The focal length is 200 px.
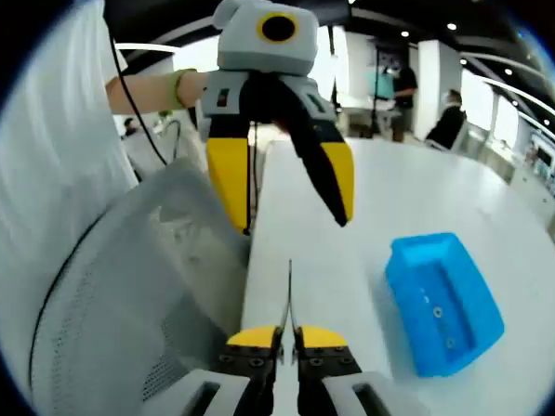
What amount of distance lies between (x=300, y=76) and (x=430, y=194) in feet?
1.402

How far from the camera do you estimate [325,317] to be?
18.9cm

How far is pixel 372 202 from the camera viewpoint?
35.4 cm

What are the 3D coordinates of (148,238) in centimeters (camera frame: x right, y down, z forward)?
(-14.4, 2.9, 18.4)

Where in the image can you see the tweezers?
(289, 292)

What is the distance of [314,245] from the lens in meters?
0.278

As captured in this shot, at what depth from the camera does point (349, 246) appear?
0.887ft

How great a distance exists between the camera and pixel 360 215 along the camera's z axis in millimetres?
324

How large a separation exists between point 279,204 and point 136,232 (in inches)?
9.90

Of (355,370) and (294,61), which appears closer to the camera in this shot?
(355,370)

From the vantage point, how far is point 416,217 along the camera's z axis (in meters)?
0.309

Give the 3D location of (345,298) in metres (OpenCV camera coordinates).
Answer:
(0.080, 0.105, 0.204)

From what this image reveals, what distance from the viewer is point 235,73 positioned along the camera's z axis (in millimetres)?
120

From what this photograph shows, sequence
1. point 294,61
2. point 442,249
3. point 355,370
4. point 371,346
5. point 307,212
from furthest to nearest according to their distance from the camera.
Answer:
point 307,212
point 442,249
point 371,346
point 294,61
point 355,370

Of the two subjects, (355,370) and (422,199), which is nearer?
(355,370)

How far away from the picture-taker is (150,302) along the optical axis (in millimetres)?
160

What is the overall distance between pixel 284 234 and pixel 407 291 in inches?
7.64

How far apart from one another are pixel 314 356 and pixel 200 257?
20.8 centimetres

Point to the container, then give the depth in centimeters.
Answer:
(405, 297), 16.8 centimeters
